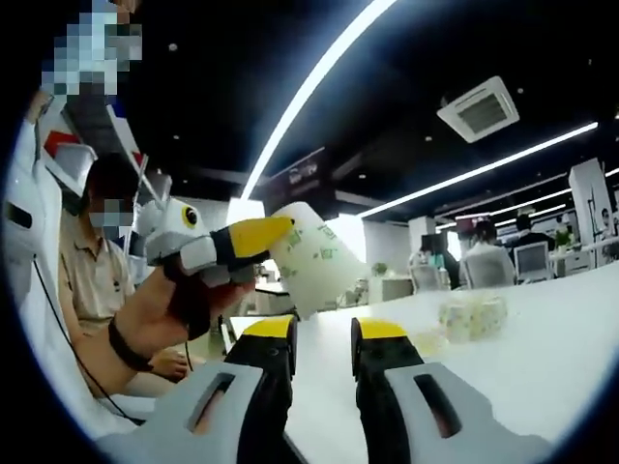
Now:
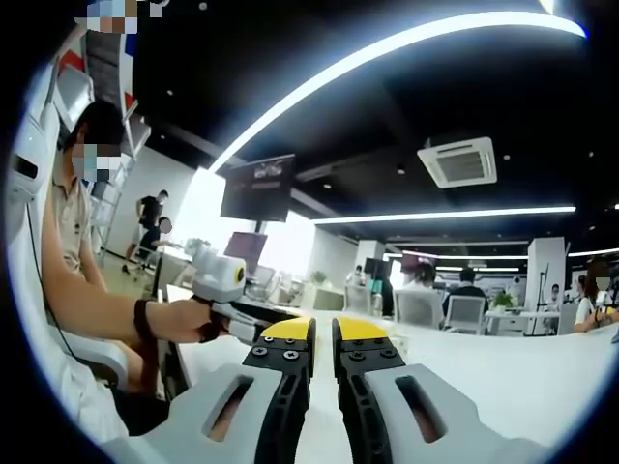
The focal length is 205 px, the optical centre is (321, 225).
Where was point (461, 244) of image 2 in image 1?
[506, 194]
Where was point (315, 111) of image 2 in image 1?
[325, 106]
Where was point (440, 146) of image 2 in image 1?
[456, 100]
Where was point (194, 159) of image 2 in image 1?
[224, 193]
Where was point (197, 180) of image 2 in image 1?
[233, 211]
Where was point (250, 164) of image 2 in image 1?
[283, 173]
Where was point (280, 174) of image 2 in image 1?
[316, 171]
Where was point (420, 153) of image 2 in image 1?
[440, 113]
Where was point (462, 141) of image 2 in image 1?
[475, 88]
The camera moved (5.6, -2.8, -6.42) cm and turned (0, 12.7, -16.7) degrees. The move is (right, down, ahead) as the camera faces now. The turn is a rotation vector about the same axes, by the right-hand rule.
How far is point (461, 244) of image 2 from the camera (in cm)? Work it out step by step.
Same point in image 1: (506, 194)
Lens distortion: too large to triangulate
Estimated depth ≈ 440.6 cm
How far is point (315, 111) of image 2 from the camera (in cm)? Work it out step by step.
Same point in image 1: (325, 106)
Lens distortion: too large to triangulate
Estimated depth ≈ 238.7 cm
